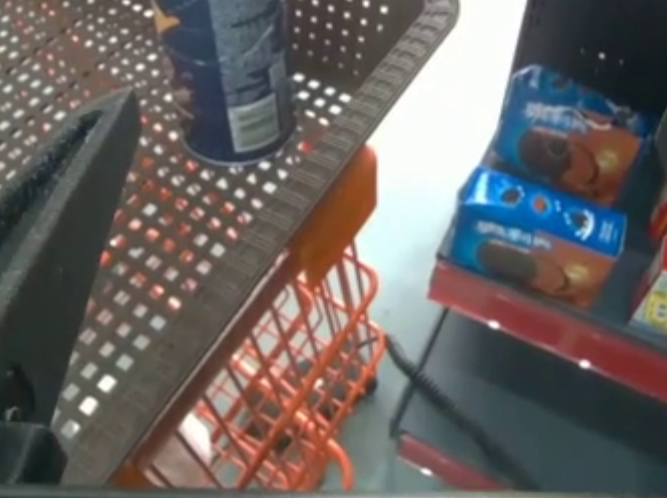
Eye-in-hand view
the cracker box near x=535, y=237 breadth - 13.9 centimetres.
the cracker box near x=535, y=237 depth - 58.0 centimetres.
